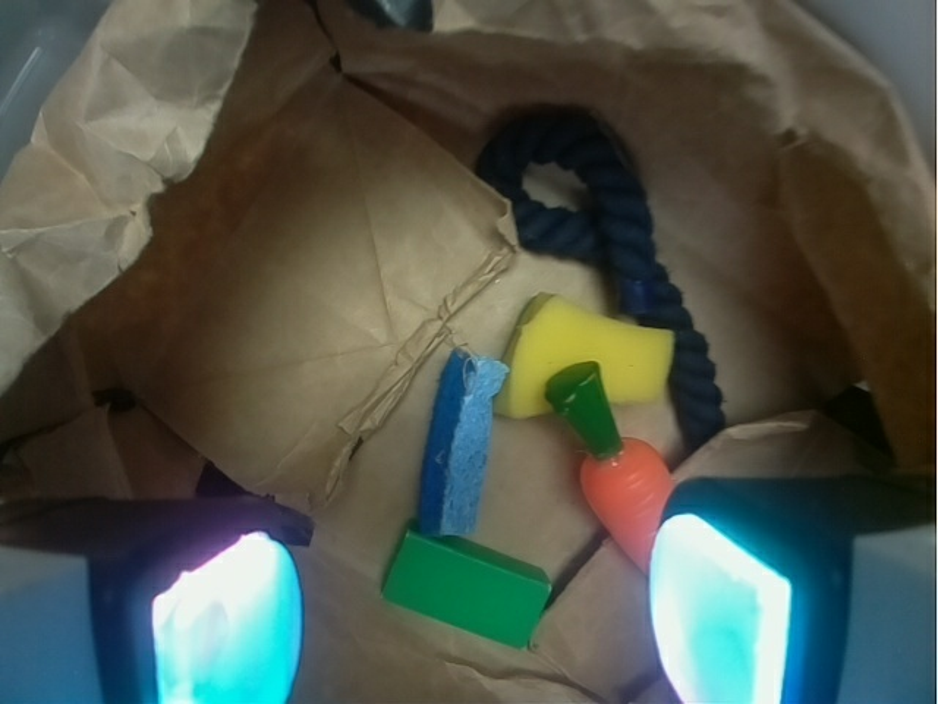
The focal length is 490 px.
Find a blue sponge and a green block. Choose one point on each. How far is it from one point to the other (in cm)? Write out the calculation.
Blue sponge: at (462, 445), depth ~ 16.5 cm
Green block: at (468, 588), depth ~ 18.2 cm
Difference in the image plane ~ 5.8 cm
Depth difference = 18.2 - 16.5 = 1.7 cm
Distance = sqrt(difference in the image plane**2 + depth difference**2) = sqrt(5.8**2 + 1.7**2) = 6.0 cm
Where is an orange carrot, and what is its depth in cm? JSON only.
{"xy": [623, 497], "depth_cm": 16.0}
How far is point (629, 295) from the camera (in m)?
0.166
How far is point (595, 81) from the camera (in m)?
0.140
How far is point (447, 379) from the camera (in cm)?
16.8
